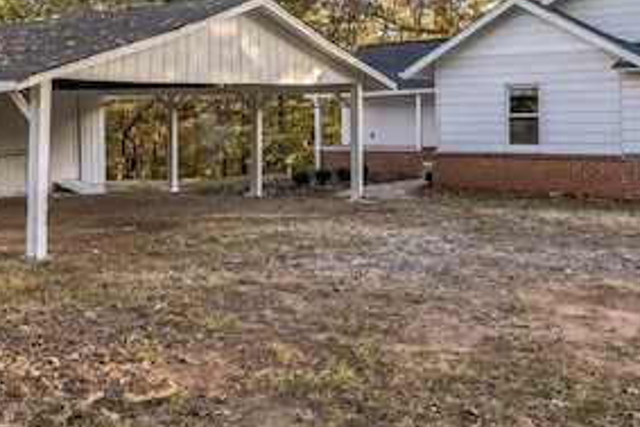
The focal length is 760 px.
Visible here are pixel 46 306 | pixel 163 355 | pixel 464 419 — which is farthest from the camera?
pixel 46 306

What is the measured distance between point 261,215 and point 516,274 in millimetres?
5479

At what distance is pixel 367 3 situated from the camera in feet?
86.3

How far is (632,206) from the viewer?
1341cm

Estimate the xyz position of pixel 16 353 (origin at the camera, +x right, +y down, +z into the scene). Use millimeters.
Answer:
(-2072, 943, 5247)

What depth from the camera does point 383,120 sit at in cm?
2066

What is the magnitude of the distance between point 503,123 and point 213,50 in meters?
7.10

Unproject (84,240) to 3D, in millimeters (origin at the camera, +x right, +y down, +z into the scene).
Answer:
(-3103, 342, 9991)

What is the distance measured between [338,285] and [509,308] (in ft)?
5.28

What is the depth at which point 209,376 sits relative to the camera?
16.0 ft

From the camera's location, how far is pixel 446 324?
6.08 meters

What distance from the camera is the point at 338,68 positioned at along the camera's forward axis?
42.1 feet

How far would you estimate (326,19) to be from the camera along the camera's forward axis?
28090 millimetres

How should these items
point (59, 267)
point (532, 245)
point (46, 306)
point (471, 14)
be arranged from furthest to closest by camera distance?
point (471, 14) → point (532, 245) → point (59, 267) → point (46, 306)

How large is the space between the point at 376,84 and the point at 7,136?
758 cm

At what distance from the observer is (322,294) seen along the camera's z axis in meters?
7.00

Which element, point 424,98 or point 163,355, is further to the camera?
point 424,98

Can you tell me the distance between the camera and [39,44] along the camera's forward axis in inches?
390

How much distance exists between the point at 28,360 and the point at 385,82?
941 centimetres

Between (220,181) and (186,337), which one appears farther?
(220,181)

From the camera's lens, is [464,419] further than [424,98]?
No

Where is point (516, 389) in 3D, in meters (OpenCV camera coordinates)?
(1.14, 1.01, 4.69)

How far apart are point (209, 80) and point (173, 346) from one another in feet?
18.8
